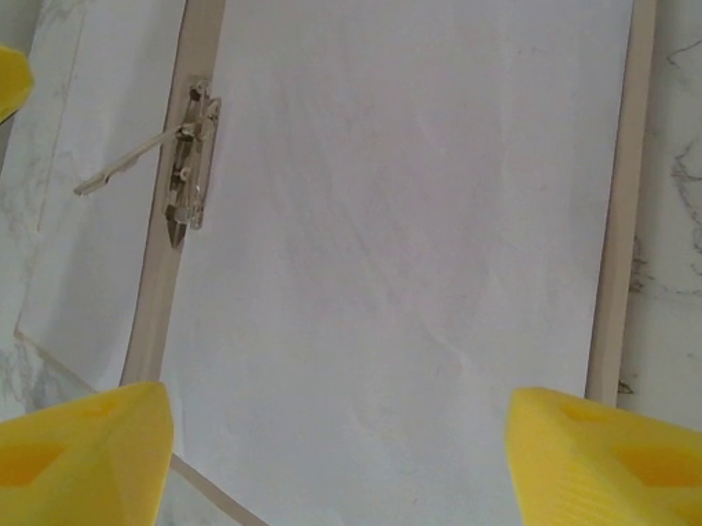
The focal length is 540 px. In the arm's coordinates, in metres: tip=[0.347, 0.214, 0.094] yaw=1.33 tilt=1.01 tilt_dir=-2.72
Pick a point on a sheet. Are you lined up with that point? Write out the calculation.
Sheet: at (419, 171)
Spot straight below the gripper: (543, 396)
Offset right in the picture ≈ -0.036 m
Offset up in the picture ≈ 0.074 m
Picture right, in the arm's axes = (cos(yaw), sin(yaw)) = (cos(1.33), sin(1.33)) = (0.238, 0.971)
Picture up, in the arm's axes = (-sin(yaw), cos(yaw)) = (-0.971, 0.238)
Move = offset right × picture right + offset up × picture up = -0.036 × (0.238, 0.971) + 0.074 × (-0.971, 0.238) = (-0.080, -0.017) m
Goal = tip + move = (0.347, 0.214) + (-0.080, -0.017) = (0.267, 0.197) m
Distance to move = √((-0.080)² + (-0.017)²) = 0.082 m
Lined up (within 0.02 m)? 0.082 ≥ 0.02, so no
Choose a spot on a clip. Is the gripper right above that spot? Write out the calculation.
Clip: at (190, 164)
Spot straight below the gripper: (543, 396)
Offset right in the picture ≈ -0.180 m
Offset up in the picture ≈ 0.113 m
Picture right, in the arm's axes = (cos(yaw), sin(yaw)) = (cos(1.33), sin(1.33)) = (0.238, 0.971)
Picture up, in the arm's axes = (-sin(yaw), cos(yaw)) = (-0.971, 0.238)
Move = offset right × picture right + offset up × picture up = -0.180 × (0.238, 0.971) + 0.113 × (-0.971, 0.238) = (-0.153, -0.148) m
Goal = tip + move = (0.347, 0.214) + (-0.153, -0.148) = (0.194, 0.066) m
Distance to move = √((-0.153)² + (-0.148)²) = 0.213 m
Lined up (within 0.02 m)? 0.213 ≥ 0.02, so no
